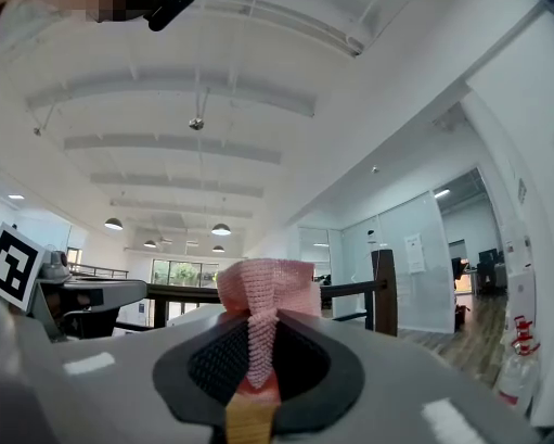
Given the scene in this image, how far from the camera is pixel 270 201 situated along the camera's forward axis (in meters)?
4.566

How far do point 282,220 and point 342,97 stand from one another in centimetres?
253.2

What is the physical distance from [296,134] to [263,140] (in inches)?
28.55

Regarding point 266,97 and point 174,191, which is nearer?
point 266,97

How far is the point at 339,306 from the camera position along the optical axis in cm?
404.6

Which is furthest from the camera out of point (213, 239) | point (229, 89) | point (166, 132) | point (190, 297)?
point (213, 239)

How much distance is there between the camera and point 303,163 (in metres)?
2.932

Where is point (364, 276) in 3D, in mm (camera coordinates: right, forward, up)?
(2199, 3736, -1322)

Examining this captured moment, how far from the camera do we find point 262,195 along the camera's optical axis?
16.919 feet

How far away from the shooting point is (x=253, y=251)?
623.3cm

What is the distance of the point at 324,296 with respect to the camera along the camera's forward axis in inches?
40.96

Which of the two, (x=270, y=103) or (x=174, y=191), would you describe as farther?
(x=174, y=191)

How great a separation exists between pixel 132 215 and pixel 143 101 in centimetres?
495.3

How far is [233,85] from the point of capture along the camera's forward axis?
1.973 meters

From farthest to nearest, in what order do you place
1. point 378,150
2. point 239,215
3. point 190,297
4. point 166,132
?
point 239,215 → point 166,132 → point 378,150 → point 190,297

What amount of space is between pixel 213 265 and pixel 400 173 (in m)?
6.953

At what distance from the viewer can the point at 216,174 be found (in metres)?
4.206

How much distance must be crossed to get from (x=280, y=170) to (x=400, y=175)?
9.063 feet

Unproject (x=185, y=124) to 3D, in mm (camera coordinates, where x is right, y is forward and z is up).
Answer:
(-1827, 2796, 2038)

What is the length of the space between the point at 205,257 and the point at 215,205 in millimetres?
2336

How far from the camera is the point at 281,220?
11.970 ft

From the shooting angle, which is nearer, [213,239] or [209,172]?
[209,172]

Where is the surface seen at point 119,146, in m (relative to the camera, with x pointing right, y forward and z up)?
(-3.604, 2.648, 1.837)
